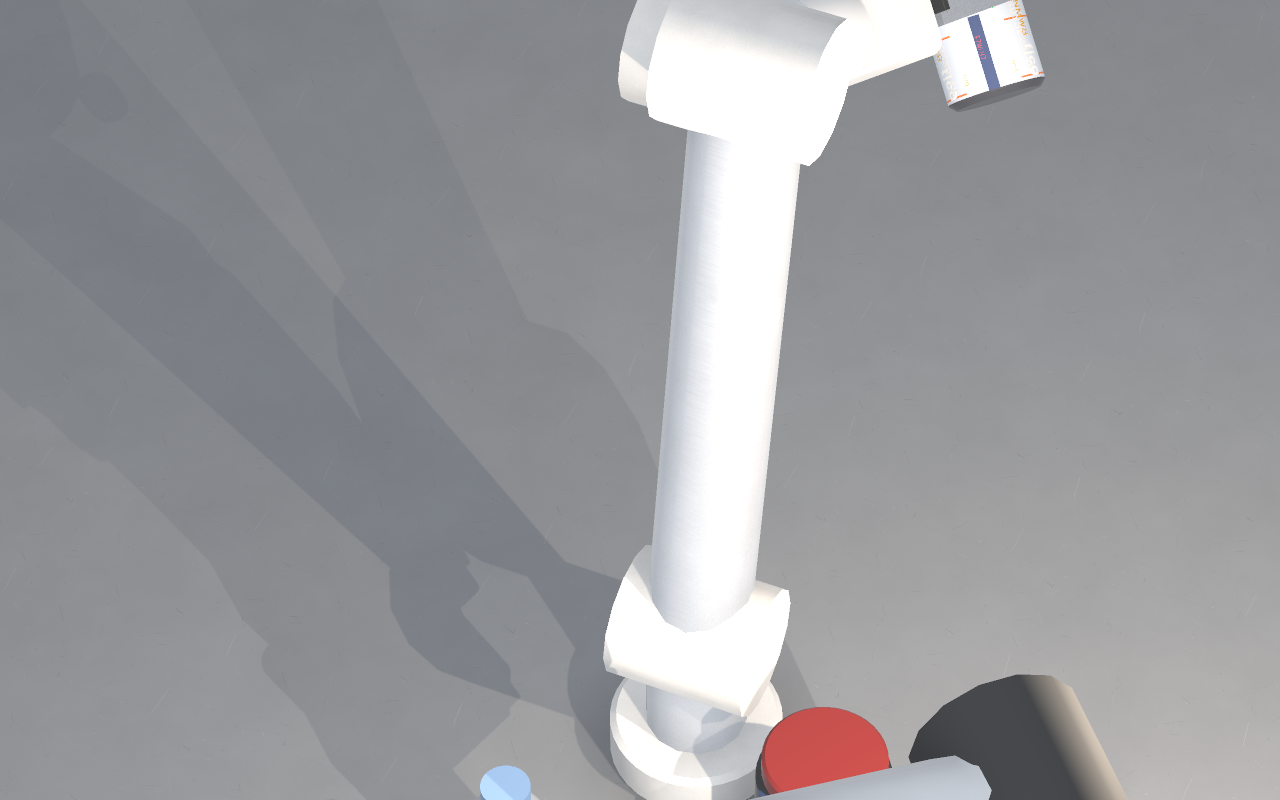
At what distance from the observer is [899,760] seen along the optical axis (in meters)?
2.57

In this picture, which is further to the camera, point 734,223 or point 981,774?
point 734,223

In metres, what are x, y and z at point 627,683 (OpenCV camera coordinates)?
(-0.008, 0.178, 2.563)

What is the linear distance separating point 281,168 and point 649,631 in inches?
23.90

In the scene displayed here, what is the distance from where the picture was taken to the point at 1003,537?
268.5 cm

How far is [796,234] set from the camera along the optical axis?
2.86 meters

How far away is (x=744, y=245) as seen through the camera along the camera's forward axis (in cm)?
225.3

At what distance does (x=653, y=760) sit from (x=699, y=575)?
0.17 m

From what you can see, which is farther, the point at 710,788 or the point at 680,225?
the point at 710,788

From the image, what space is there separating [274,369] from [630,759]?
428 millimetres

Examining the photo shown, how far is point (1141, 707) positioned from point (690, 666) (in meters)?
0.33

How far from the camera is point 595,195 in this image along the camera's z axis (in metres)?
2.89

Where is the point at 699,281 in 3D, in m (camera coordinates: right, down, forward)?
(0.033, -0.066, 2.278)

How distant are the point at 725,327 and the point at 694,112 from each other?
15.1 cm

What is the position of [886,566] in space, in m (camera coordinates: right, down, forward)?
(0.161, 0.109, 2.669)

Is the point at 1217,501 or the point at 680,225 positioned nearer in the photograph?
the point at 680,225

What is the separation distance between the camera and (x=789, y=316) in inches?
110.76

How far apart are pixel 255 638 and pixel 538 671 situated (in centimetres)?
18.5

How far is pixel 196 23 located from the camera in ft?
9.86

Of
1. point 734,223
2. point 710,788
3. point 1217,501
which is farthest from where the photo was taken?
point 1217,501

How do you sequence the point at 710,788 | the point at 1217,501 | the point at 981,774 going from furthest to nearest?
the point at 1217,501 → the point at 710,788 → the point at 981,774

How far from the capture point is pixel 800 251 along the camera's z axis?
2853 millimetres

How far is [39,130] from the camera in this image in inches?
115.50
